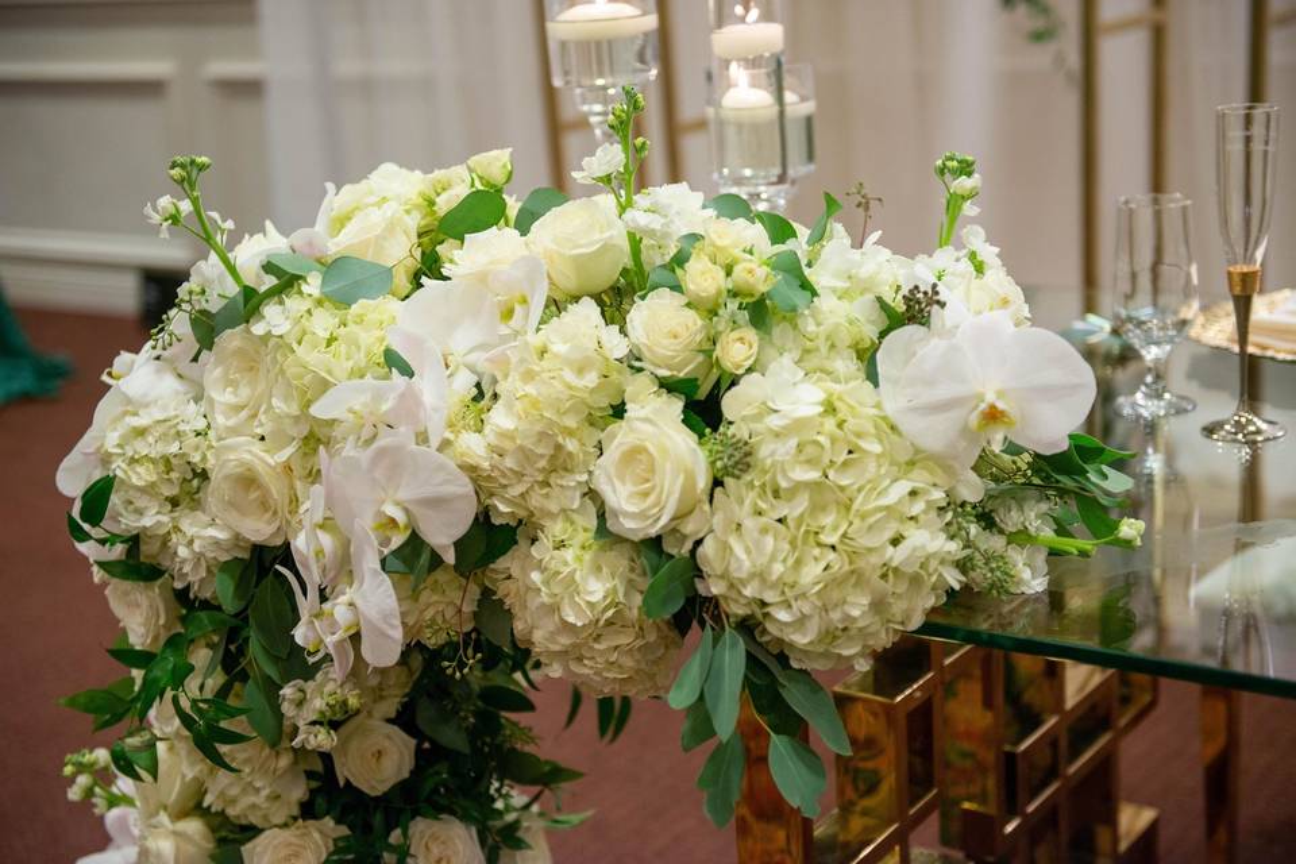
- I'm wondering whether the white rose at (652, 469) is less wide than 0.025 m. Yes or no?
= No
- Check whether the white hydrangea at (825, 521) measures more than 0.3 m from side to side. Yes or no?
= No
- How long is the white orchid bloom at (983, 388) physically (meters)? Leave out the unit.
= 0.11
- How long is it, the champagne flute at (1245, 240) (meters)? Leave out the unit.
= 0.23
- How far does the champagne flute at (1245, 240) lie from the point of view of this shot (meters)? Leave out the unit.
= 1.63
